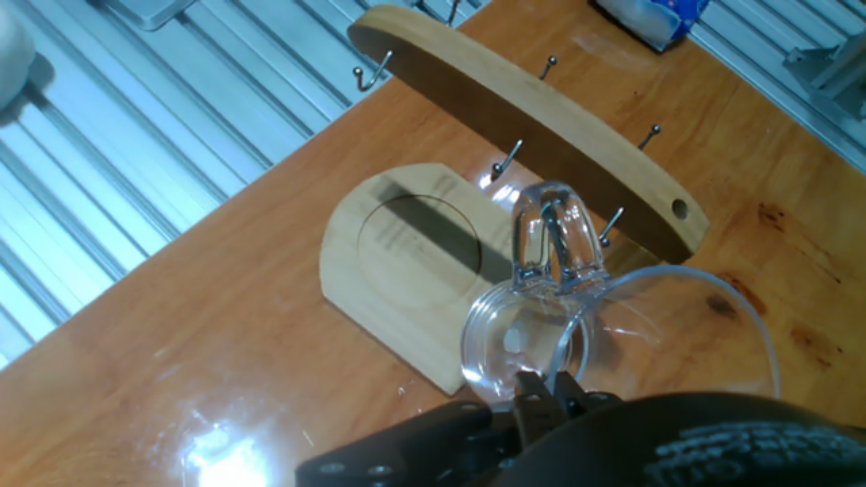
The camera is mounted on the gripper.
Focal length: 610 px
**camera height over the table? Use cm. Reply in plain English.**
It's 43.8 cm up.

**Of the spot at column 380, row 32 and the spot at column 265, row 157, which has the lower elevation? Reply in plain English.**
It's the spot at column 265, row 157.

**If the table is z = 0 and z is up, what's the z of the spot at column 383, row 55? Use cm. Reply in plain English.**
Its height is 19.9 cm.

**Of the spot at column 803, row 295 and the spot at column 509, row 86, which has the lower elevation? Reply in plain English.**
It's the spot at column 803, row 295.

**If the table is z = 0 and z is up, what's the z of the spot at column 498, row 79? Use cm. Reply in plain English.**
It's 22.4 cm up.

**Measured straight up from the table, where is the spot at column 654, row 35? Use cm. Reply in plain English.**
Its height is 1.9 cm.

